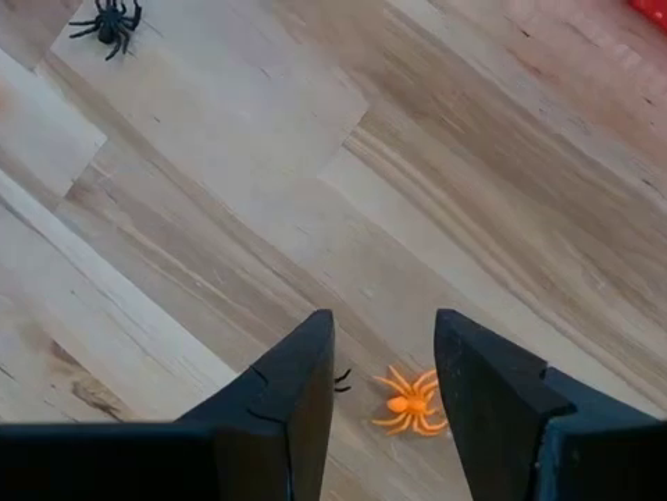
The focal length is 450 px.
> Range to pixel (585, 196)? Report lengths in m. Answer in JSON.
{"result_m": 0.181}
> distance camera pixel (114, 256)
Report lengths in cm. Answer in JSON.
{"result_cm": 20.7}
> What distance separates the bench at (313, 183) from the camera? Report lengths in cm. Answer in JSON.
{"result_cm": 19.6}
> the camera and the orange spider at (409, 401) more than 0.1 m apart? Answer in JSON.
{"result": true}
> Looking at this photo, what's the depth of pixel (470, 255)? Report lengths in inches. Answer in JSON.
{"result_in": 7.4}
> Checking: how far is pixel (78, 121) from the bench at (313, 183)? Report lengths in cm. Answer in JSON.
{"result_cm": 11.4}
